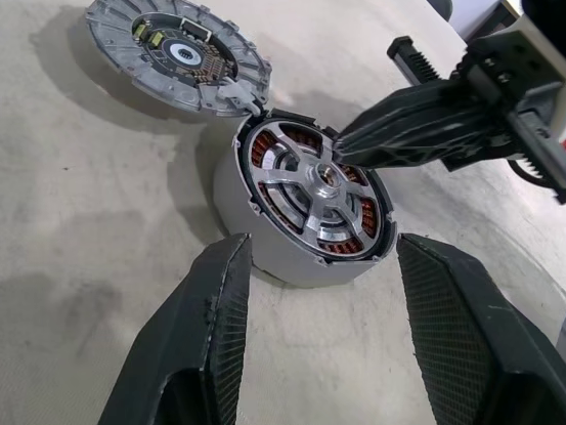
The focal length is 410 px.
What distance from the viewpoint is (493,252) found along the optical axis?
0.958 feet

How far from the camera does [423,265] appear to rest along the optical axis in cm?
8.7

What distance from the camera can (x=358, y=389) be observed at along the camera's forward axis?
0.536 feet

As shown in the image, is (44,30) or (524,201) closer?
(44,30)

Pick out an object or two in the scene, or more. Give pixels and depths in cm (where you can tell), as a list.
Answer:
- spoked rotor (305,215): 17.3 cm
- lid (171,52): 17.8 cm
- motor housing (258,242)

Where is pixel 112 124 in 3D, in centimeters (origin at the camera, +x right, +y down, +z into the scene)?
(-7.2, -3.7, 17.1)

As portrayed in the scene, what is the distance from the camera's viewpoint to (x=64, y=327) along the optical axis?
11.9 cm

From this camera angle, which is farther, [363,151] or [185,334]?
[363,151]

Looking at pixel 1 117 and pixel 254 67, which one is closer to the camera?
pixel 1 117

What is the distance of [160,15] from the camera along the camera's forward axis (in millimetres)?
185

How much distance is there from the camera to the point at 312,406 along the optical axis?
14.8 centimetres

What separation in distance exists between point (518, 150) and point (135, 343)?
0.589 feet

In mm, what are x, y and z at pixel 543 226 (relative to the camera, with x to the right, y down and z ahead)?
(241, 13, 368)

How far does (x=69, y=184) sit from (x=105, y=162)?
0.018 metres

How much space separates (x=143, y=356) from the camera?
6.3 cm

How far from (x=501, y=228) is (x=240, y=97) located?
0.246 metres

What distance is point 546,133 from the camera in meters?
0.168
